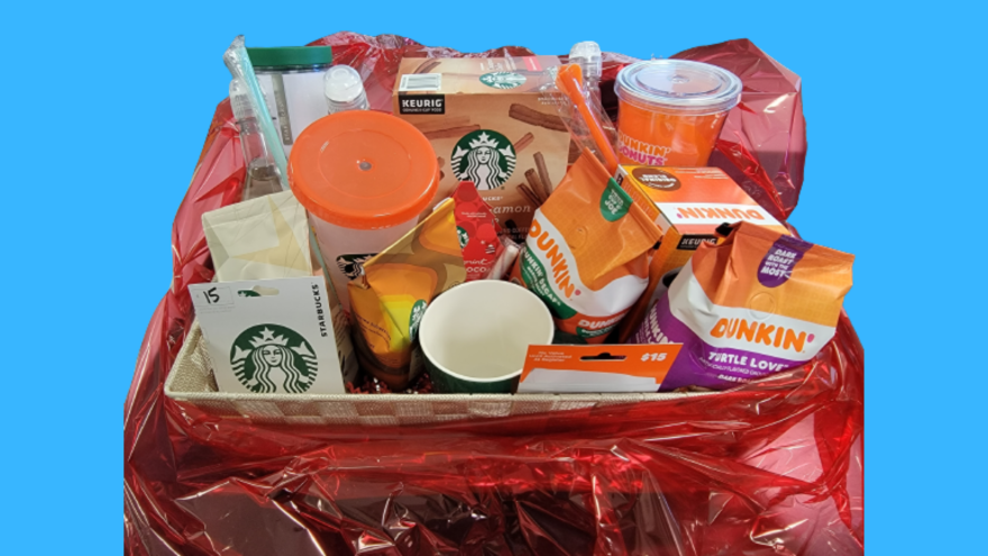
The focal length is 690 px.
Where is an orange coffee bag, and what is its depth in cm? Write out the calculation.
Pixel: (587, 252)
Opposite edges: (578, 342), (592, 153)
Size in the image = sqrt((592 - 578)**2 + (342 - 153)**2) = 190 px
Actual size ~ 13.6 cm
Depth = focal length * actual size / size in the image = 690 * 13.6 / 190 = 49.4 cm
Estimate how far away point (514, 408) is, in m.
0.475
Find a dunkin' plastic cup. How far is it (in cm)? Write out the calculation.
Pixel: (360, 187)
Opposite edges: (342, 306), (378, 112)
Size in the image = sqrt((378 - 342)**2 + (306 - 112)**2) = 197 px
Actual size ~ 13.7 cm
Depth = focal length * actual size / size in the image = 690 * 13.7 / 197 = 48.0 cm
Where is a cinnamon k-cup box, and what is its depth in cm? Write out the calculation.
Pixel: (490, 128)
Opposite edges: (422, 58), (548, 196)
Size in the image = sqrt((548 - 422)**2 + (196 - 58)**2) = 187 px
Actual size ~ 15.3 cm
Depth = focal length * actual size / size in the image = 690 * 15.3 / 187 = 56.5 cm
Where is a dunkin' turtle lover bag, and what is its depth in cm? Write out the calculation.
Pixel: (748, 308)
Opposite edges: (631, 342), (853, 261)
Size in the image = sqrt((853 - 631)**2 + (342 - 261)**2) = 236 px
Actual size ~ 15.7 cm
Depth = focal length * actual size / size in the image = 690 * 15.7 / 236 = 45.9 cm
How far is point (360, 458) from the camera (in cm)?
46.5
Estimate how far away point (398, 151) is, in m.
0.489
